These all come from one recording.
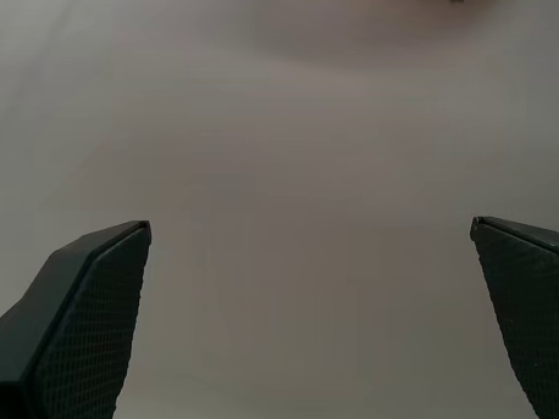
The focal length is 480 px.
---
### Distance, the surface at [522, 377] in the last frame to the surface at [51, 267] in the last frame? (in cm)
8.1

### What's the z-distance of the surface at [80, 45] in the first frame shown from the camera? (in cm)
26.3

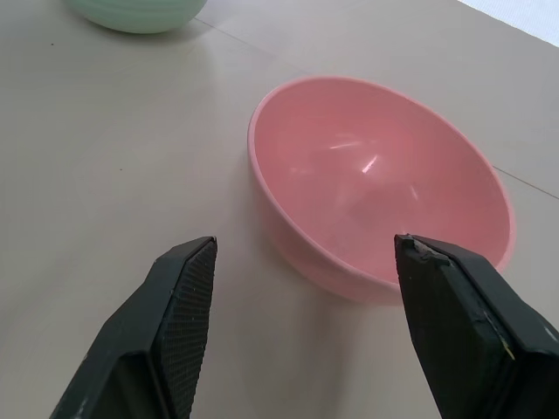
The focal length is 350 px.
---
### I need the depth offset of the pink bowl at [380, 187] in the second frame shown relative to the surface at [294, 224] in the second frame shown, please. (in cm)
10.1

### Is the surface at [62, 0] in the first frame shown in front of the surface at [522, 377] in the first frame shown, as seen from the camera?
no

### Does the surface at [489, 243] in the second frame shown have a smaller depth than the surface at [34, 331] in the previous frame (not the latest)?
no

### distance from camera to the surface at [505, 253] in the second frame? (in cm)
15.2

